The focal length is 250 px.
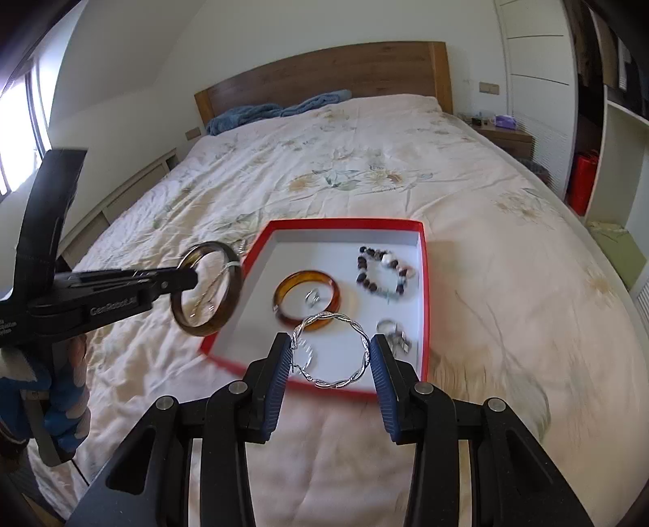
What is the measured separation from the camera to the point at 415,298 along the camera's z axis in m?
0.252

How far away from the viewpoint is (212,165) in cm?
93.5

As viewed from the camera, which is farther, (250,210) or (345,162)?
(345,162)

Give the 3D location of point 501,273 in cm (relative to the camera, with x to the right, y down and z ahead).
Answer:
(19.0, -0.4, 23.2)

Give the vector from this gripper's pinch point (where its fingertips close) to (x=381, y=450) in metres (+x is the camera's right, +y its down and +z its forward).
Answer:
(0.038, 0.099, 0.028)

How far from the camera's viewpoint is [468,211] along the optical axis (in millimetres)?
319

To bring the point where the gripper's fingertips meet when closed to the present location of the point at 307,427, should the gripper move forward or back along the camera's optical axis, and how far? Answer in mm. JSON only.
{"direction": "forward", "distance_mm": 50}

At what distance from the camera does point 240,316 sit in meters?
0.280

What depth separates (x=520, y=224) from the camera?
27.5cm

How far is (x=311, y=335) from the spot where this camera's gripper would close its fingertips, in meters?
0.123

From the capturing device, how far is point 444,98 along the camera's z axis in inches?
48.13

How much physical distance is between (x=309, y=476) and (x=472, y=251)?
0.287 m

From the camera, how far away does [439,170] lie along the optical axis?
45.8 cm

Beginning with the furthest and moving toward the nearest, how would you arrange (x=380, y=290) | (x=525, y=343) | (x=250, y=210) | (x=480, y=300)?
(x=250, y=210) → (x=380, y=290) → (x=480, y=300) → (x=525, y=343)

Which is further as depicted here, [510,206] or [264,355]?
[510,206]

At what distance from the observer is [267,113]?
4.174 feet

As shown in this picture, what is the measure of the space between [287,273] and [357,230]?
0.105 m

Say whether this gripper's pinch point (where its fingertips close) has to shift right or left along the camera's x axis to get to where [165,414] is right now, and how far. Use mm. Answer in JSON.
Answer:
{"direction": "left", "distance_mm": 53}

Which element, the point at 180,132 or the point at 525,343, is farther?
the point at 180,132

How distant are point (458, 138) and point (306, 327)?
0.769 m

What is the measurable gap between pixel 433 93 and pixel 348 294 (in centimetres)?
169.2

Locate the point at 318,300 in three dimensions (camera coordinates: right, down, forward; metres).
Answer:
(-0.013, 0.026, 0.275)

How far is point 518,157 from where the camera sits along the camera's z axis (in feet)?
3.651

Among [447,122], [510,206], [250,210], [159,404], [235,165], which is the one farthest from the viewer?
[447,122]

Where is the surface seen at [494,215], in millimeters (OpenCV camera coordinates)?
(238, -89, 300)

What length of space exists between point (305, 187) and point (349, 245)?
23.9 centimetres

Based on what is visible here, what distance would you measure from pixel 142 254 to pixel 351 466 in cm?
54.6
